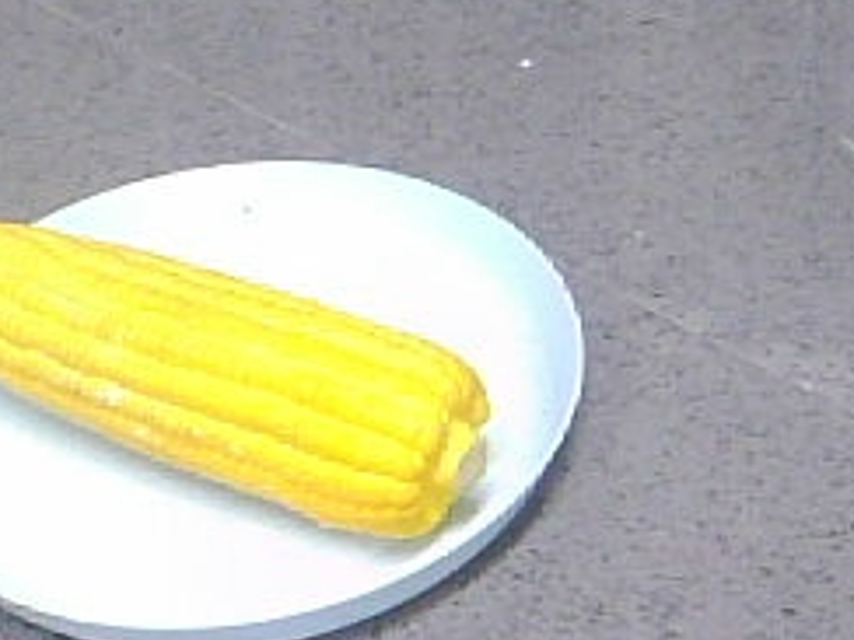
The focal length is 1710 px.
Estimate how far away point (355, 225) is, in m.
0.502
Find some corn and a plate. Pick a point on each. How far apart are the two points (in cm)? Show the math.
Corn: at (187, 372), depth ~ 40.6 cm
Plate: at (43, 512), depth ~ 43.1 cm
Offset across the image ~ 5.1 cm
Depth offset = 43.1 - 40.6 = 2.5 cm
Total distance = sqrt(offset across the image**2 + depth offset**2) = sqrt(5.1**2 + 2.5**2) = 5.7 cm
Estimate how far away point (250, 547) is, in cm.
41.6
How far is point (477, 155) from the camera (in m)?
0.543
